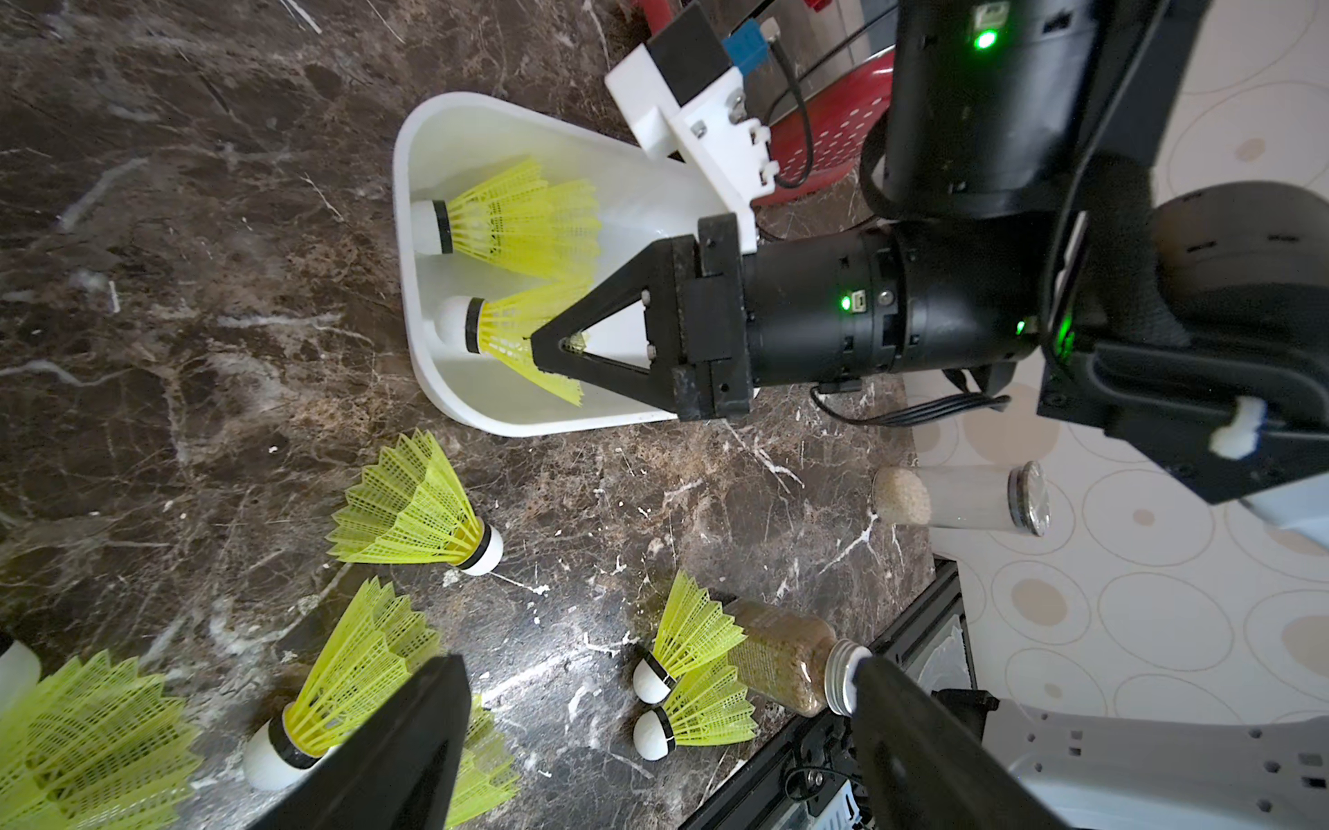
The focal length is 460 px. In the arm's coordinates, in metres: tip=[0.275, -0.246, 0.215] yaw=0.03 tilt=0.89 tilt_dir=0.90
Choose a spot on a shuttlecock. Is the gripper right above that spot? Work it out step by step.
Shuttlecock: at (381, 644)
Where the gripper would land: (423, 566)
Error right in the picture ≈ -0.026 m
Error up in the picture ≈ -0.021 m
Picture right, in the arm's axes = (cos(yaw), sin(yaw)) = (cos(0.03), sin(0.03)) = (1.000, 0.030)
Picture up, in the arm's axes = (-sin(yaw), cos(yaw)) = (-0.030, 1.000)
Move = error right × picture right + error up × picture up = -0.026 × (1.000, 0.030) + (-0.021) × (-0.030, 1.000) = (-0.025, -0.022) m
Target = tip + move = (0.275, -0.246) + (-0.025, -0.022) = (0.250, -0.268) m
Distance to move = √((-0.025)² + (-0.022)²) = 0.033 m
Lined up (within 0.02 m)? 0.033 ≥ 0.02, so no
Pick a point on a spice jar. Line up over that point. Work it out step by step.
Spice jar: at (796, 664)
Where the gripper would land: (423, 566)
Error right in the picture ≈ 0.218 m
Error up in the picture ≈ -0.070 m
Picture right, in the arm's axes = (cos(yaw), sin(yaw)) = (cos(0.03), sin(0.03)) = (1.000, 0.030)
Picture up, in the arm's axes = (-sin(yaw), cos(yaw)) = (-0.030, 1.000)
Move = error right × picture right + error up × picture up = 0.218 × (1.000, 0.030) + (-0.070) × (-0.030, 1.000) = (0.220, -0.063) m
Target = tip + move = (0.275, -0.246) + (0.220, -0.063) = (0.495, -0.309) m
Distance to move = √(0.220² + (-0.063)²) = 0.229 m
Lined up to begin with (within 0.02 m)? 0.229 ≥ 0.02, so no
